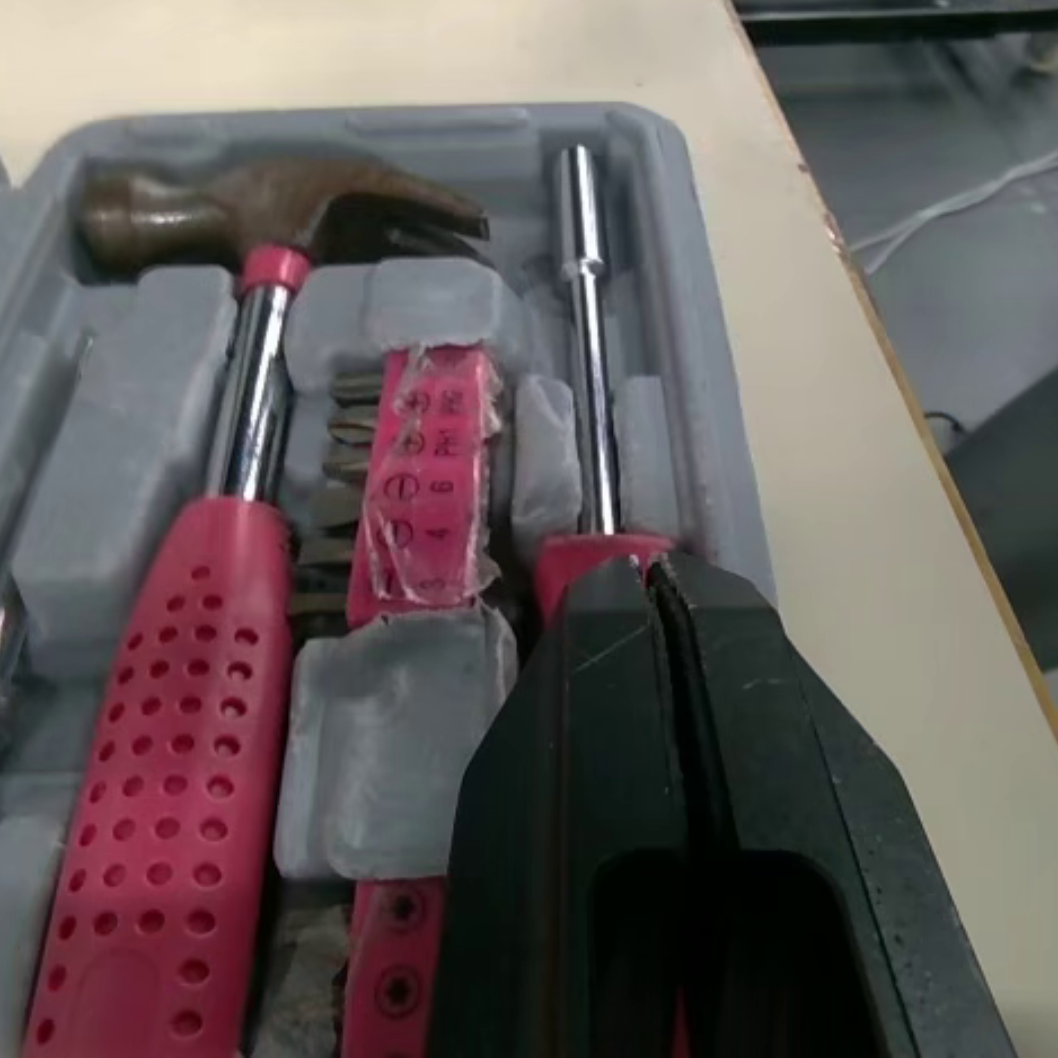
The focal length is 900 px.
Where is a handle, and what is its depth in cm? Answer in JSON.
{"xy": [143, 977], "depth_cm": 8.6}
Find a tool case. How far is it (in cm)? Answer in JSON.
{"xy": [32, 393], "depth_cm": 13.2}
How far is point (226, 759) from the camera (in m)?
0.097
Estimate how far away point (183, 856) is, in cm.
9.2
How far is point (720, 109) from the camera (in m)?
0.197
